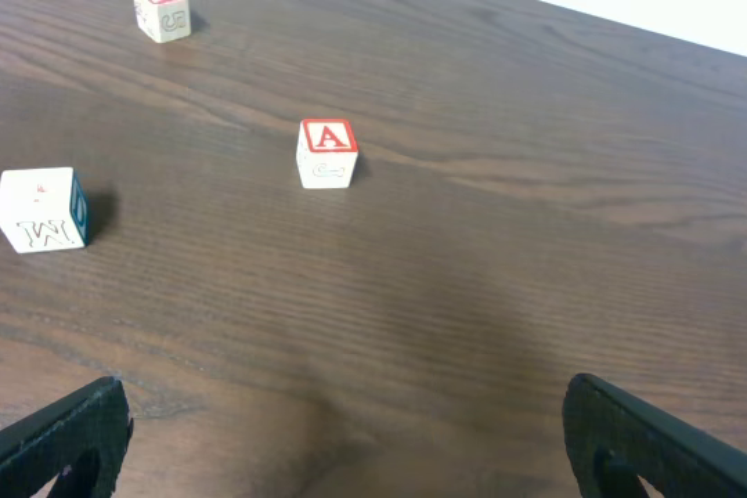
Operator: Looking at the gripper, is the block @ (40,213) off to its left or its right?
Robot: It's left for the block @ (40,213).
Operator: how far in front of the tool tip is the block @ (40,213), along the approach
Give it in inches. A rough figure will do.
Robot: About 5 in along the axis.
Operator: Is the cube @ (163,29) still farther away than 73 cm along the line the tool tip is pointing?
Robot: Nope
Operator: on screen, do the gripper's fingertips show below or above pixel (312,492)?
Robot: In the image, the gripper's fingertips are above pixel (312,492).
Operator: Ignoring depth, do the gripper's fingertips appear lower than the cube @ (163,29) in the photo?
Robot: Yep.
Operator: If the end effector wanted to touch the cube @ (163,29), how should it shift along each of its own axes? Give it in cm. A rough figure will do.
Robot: The gripper should go 13 cm to the left, 8 cm up and 30 cm forward.
